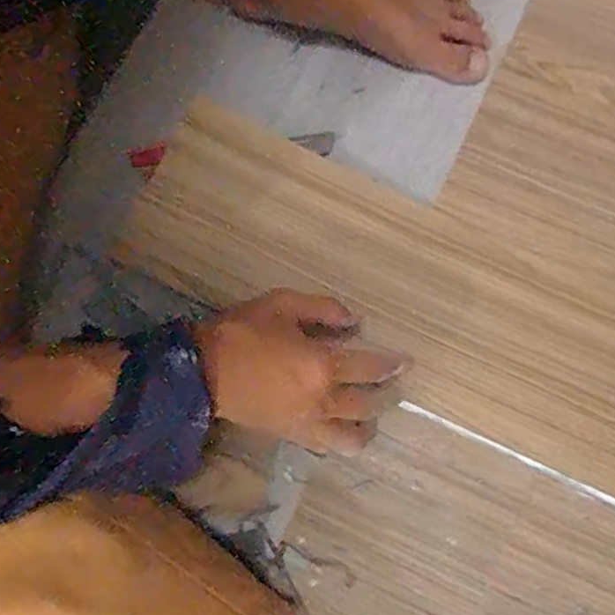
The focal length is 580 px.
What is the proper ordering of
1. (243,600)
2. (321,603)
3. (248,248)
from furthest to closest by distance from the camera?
(248,248) > (321,603) > (243,600)

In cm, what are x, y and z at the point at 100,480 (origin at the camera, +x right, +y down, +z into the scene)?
(-13.5, 11.3, 38.0)

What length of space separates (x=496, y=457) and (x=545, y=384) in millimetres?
70

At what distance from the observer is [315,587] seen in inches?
16.62

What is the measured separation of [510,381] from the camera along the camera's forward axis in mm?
455

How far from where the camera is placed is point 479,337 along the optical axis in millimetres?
465

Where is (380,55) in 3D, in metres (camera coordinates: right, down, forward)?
(0.066, -0.226, 0.531)

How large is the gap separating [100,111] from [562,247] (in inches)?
15.46

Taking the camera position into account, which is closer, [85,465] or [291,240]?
[85,465]

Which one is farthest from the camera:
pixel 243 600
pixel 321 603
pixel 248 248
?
pixel 248 248

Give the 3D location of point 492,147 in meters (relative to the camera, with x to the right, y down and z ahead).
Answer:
(0.161, -0.138, 0.507)

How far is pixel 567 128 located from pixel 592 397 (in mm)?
237

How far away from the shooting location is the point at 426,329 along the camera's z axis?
46.7 centimetres

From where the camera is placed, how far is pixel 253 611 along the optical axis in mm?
365

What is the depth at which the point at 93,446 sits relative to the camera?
0.386m

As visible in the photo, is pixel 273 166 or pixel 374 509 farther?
pixel 273 166

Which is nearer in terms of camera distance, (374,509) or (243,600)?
(243,600)

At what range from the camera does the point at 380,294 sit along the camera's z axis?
0.474 meters

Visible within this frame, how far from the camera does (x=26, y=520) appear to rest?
0.353 metres

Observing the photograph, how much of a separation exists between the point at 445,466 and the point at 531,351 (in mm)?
116

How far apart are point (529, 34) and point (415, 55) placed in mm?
109

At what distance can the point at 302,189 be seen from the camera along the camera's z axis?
1.626ft

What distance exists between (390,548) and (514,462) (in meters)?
0.116
